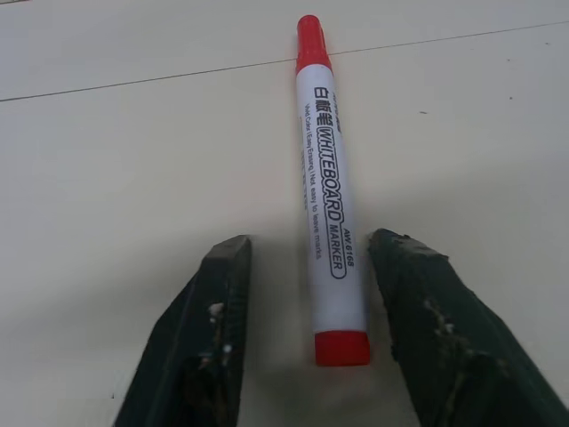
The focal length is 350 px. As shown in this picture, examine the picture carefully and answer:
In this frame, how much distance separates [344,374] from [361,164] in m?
0.068

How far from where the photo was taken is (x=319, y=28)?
0.478 feet

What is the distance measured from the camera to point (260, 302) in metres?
0.098

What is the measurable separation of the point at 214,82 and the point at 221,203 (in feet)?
0.199

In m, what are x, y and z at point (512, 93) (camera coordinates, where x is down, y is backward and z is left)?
(-0.049, -0.140, -0.093)

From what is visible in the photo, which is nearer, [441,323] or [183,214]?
[441,323]

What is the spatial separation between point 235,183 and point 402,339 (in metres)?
0.069

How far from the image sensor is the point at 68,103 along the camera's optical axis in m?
0.143

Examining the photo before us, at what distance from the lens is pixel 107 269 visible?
0.104 meters

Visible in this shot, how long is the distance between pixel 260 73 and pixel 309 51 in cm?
2.3

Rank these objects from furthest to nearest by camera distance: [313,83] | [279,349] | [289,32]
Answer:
[289,32] > [313,83] > [279,349]

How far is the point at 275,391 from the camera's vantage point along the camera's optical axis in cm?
8.7

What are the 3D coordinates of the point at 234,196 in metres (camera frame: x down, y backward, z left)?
(-0.006, -0.115, 0.016)

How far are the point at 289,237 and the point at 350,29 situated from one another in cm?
10.8

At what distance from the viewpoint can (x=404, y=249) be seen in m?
0.092

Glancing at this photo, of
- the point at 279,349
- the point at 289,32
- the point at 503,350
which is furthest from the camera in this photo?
the point at 289,32

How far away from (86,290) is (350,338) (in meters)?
0.076

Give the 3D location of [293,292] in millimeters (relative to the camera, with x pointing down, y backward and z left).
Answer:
(22, -100, -3)

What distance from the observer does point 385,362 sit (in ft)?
0.294

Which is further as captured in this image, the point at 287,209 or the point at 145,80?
the point at 145,80

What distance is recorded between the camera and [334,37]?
15.6cm

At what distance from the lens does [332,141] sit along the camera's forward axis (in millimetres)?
114

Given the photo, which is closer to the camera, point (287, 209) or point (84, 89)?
point (287, 209)
